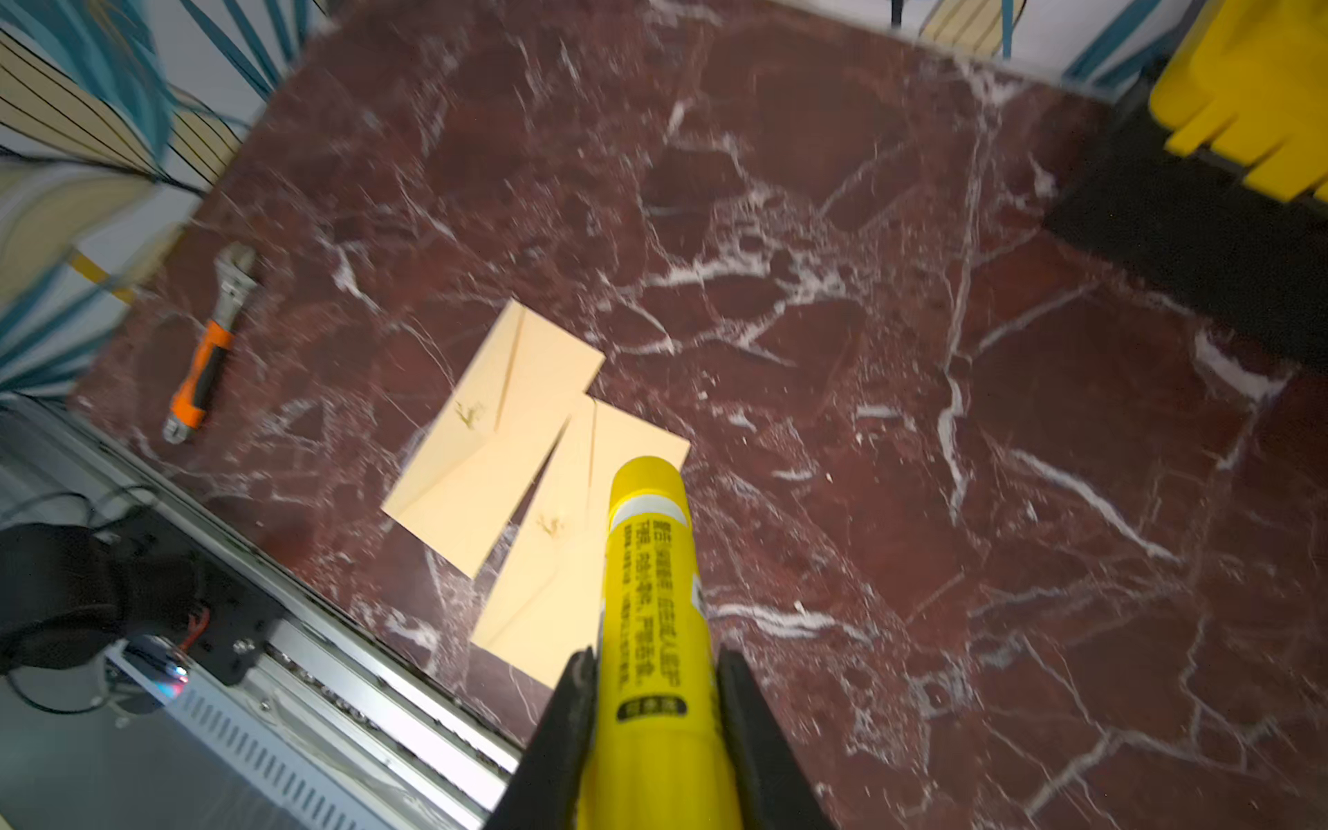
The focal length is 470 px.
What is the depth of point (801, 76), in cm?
47.0
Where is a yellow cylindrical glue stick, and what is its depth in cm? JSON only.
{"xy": [657, 779], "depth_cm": 6.4}
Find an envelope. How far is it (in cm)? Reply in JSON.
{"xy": [467, 476], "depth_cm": 42.9}
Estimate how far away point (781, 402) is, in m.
0.409
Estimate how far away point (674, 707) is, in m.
0.075
